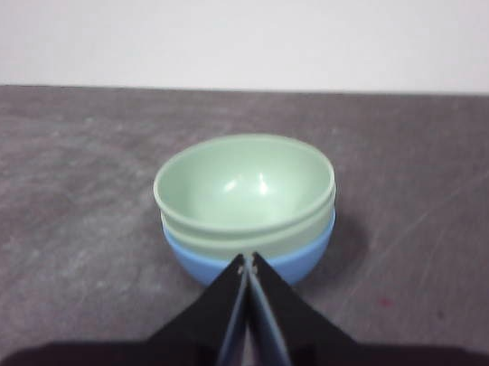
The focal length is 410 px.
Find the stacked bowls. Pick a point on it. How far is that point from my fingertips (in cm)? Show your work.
Where the fingertips would meet: at (248, 264), depth ~ 13.4 cm
Stacked bowls: at (245, 202), depth ~ 40.9 cm
Ahead = object depth - fingertip depth = 40.9 - 13.4 = 27.5 cm
Right of the fingertips ~ -0.3 cm
Down from the fingertips ~ -0.9 cm
Total distance = sqrt(ahead**2 + right**2 + down**2) = sqrt(27.5**2 + (-0.3)**2 + (-0.9)**2) = 27.5 cm
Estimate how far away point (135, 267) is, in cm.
35.8
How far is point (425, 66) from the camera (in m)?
0.698
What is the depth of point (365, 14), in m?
0.683
